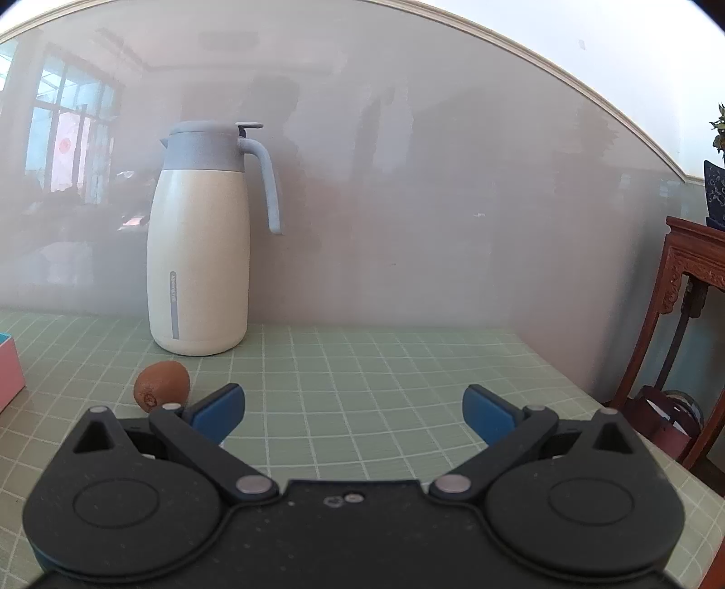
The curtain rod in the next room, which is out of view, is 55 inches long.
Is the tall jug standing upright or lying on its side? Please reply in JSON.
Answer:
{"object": "jug", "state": "upright"}
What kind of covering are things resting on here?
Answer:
A green cloth with a pale grid pattern
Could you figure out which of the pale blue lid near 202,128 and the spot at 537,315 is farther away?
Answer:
The spot at 537,315
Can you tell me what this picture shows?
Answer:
A cream-coloured jug with a grey-blue top and handle stands near a small brown roundish item on a table, with a black two-fingered gripper in the foreground and a carved wooden stand off to the right.
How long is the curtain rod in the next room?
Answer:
55 inches
